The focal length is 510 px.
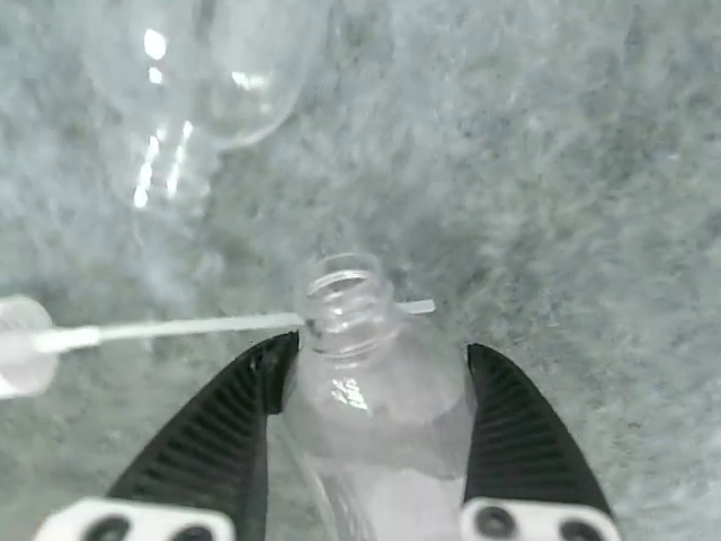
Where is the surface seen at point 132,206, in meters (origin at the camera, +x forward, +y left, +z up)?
(0.126, 0.059, 0.016)

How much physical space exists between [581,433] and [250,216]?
11.9 cm

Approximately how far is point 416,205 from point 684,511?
0.142 metres

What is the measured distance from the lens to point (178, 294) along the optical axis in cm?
13.4

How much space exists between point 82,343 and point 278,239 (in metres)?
0.060

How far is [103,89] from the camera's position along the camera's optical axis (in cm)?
11.7

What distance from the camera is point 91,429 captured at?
0.145 metres

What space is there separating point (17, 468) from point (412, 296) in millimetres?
126

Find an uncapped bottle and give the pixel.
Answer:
(345, 309)

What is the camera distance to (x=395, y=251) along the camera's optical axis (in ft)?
0.441

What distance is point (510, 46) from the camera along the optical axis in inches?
4.76

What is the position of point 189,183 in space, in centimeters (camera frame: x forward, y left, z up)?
(12.5, 4.4, 2.2)

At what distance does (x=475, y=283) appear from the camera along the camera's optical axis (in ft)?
0.457

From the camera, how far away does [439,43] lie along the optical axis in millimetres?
120

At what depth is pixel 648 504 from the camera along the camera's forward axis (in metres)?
0.169
